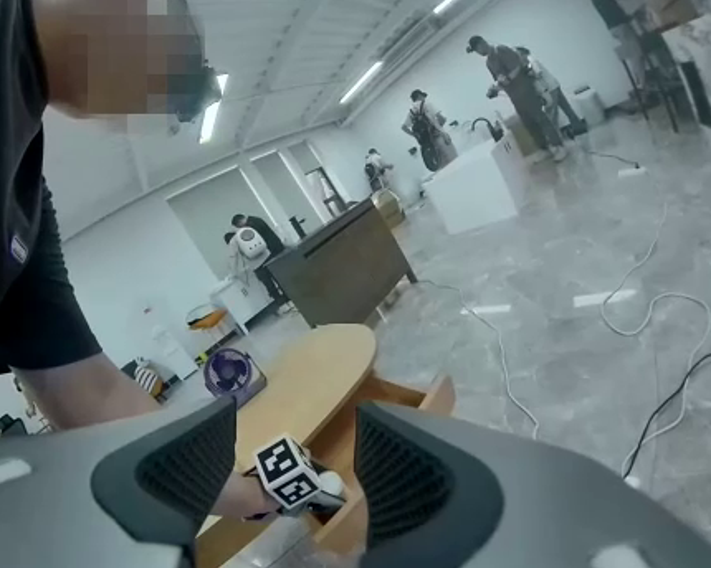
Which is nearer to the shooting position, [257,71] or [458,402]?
[458,402]

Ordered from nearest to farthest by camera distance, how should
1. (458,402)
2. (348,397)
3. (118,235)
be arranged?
(348,397) < (458,402) < (118,235)

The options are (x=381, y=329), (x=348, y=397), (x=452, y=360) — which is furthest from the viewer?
(x=381, y=329)

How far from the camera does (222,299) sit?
10.131 feet

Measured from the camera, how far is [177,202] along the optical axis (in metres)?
3.235

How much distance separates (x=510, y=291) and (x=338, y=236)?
3.334 ft

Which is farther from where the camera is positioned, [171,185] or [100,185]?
[171,185]

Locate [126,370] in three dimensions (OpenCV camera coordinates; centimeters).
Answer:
(-305.3, 124.8, 241.5)

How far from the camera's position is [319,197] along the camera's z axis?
513.1cm

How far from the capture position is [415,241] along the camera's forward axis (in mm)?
2964

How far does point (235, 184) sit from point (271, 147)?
119.9cm

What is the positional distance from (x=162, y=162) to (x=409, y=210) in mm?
4451

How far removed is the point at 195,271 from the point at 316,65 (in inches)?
146.97

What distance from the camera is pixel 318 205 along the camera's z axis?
5.069 meters

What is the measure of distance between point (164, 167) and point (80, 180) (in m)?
1.348

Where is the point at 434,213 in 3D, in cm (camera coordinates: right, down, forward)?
(119.2, -103.3, 370.9)

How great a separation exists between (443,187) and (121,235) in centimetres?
419.3

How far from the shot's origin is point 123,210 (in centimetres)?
261.5

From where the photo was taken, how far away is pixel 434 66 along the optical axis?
3.778 metres

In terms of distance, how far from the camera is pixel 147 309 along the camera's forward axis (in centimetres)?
261.3

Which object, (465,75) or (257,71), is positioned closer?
(257,71)

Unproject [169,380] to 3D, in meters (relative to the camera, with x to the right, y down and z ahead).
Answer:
(-2.591, 1.438, 2.810)

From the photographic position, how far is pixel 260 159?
434.6 centimetres
